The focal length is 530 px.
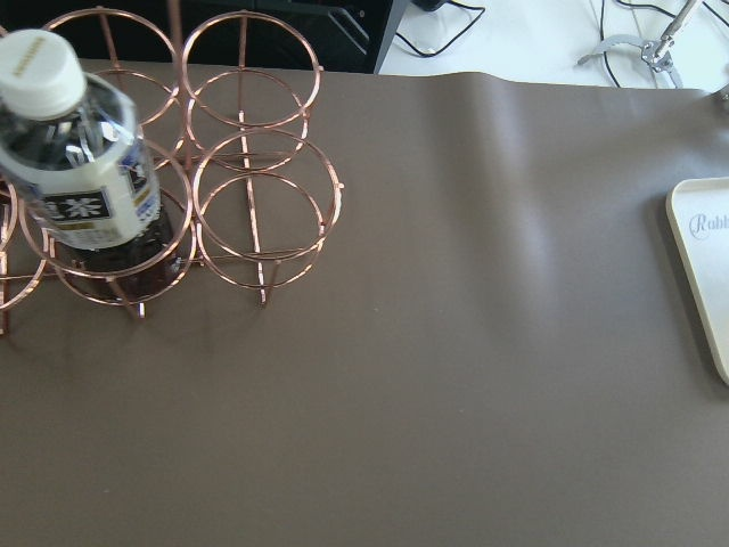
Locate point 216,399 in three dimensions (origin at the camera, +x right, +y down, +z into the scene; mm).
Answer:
(-107, 89, 384)

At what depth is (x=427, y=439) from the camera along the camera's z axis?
0.416 m

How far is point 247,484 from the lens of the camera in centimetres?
37.4

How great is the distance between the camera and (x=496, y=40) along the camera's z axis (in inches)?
27.44

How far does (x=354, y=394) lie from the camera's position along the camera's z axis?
412 millimetres

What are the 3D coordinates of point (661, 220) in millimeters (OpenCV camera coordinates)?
(302, -57, 540)

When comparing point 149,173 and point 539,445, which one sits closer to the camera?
point 149,173

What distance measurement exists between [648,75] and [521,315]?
0.500 meters

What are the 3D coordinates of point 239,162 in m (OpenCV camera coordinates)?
(-0.105, -0.095, 0.443)

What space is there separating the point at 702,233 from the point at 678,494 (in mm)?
262

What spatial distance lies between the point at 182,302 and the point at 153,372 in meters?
0.055

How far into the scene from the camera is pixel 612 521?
1.429 feet

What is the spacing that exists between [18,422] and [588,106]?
578 millimetres

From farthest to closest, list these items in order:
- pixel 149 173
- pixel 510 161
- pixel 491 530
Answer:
1. pixel 510 161
2. pixel 491 530
3. pixel 149 173

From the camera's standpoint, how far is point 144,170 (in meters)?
0.270

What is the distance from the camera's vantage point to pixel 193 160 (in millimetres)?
430

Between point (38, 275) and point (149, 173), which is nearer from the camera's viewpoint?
point (149, 173)

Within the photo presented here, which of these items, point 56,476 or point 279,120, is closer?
point 56,476

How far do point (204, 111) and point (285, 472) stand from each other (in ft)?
0.978

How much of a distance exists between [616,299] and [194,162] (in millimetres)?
399

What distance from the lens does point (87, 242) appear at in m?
0.290

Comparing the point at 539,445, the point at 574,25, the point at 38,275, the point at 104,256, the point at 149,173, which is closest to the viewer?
the point at 149,173

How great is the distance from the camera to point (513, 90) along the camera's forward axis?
0.539 meters
